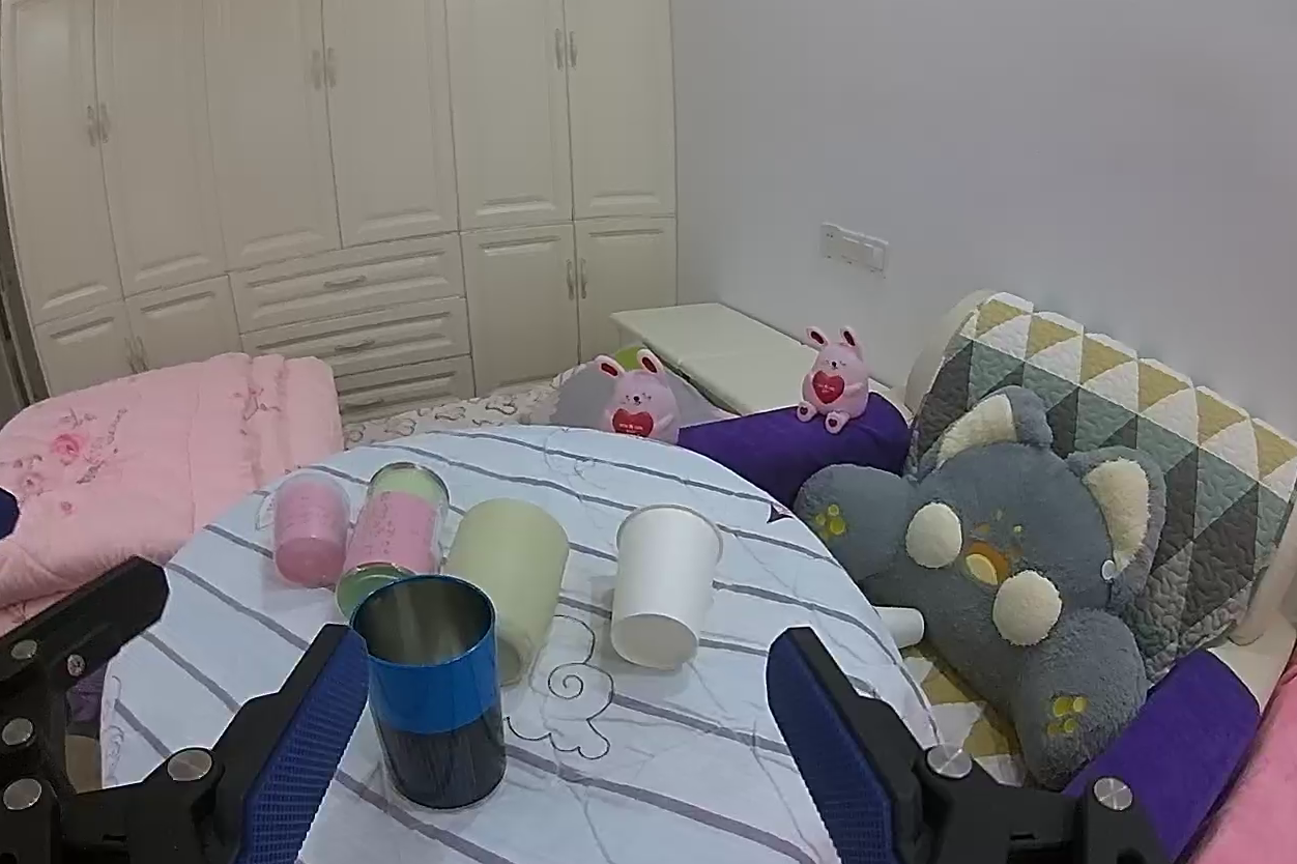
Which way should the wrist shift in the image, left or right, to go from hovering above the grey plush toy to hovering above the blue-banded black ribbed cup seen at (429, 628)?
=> Left.
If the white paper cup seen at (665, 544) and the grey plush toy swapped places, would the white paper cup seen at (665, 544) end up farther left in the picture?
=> No.
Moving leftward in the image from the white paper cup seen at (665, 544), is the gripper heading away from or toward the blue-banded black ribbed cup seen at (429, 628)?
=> Toward.
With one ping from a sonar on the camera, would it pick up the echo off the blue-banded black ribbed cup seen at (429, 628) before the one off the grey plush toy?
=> Yes.
